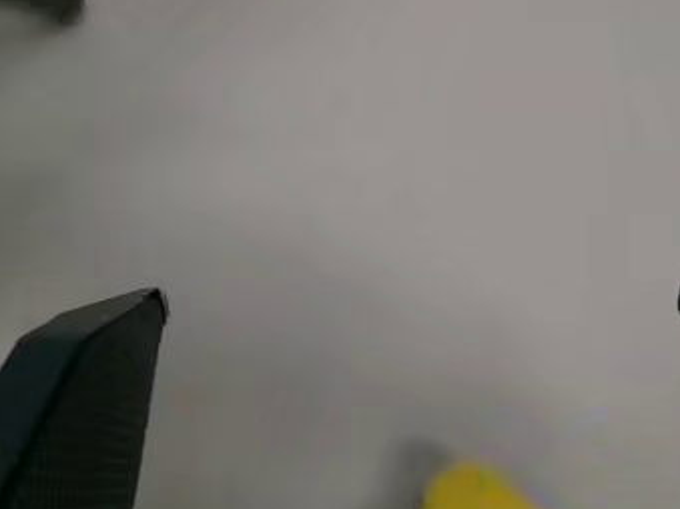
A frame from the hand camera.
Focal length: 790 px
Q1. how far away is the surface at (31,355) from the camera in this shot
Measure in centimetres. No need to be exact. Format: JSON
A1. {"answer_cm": 7}

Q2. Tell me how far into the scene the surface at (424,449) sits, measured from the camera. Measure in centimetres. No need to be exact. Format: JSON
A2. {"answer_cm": 18}

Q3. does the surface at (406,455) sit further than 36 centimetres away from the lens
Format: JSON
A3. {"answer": false}

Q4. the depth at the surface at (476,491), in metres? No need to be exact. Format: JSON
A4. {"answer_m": 0.17}

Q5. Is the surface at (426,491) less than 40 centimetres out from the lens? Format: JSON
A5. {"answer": true}

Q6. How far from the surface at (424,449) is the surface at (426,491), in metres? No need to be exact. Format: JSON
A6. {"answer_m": 0.01}

